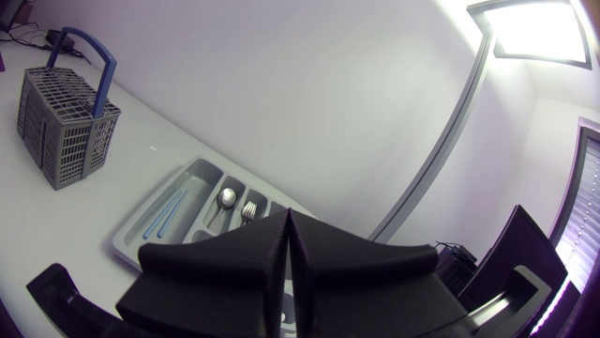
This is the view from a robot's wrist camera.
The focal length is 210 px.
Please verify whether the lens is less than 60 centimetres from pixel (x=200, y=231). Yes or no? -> yes
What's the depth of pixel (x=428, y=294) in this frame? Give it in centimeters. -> 3.3
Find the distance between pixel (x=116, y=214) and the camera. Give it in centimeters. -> 24.4
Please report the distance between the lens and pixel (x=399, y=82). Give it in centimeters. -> 78.2
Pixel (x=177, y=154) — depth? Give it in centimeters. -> 55.6
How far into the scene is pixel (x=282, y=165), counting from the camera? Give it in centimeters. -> 83.2
